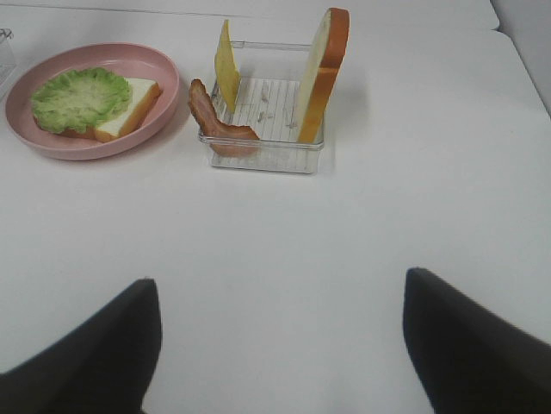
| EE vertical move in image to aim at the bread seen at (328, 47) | Up |
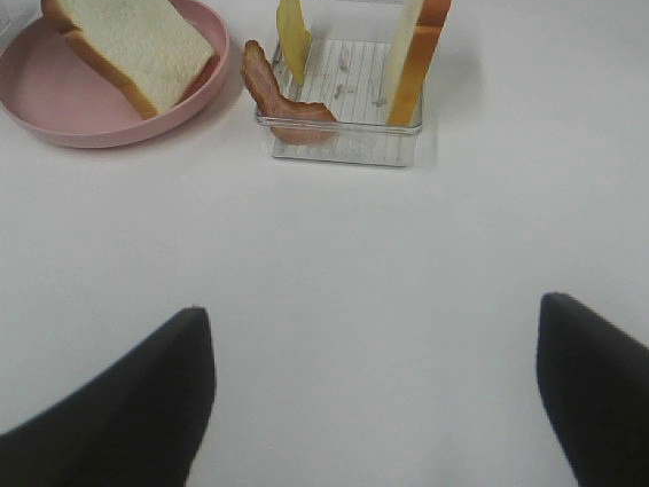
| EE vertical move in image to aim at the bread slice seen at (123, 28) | Up |
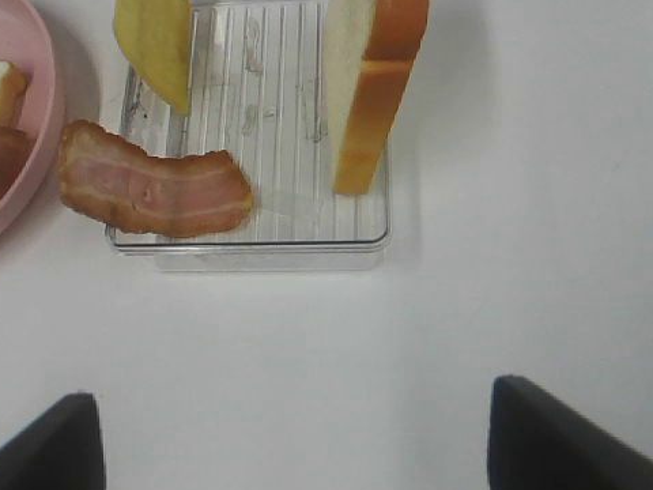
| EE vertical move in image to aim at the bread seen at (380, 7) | Up |
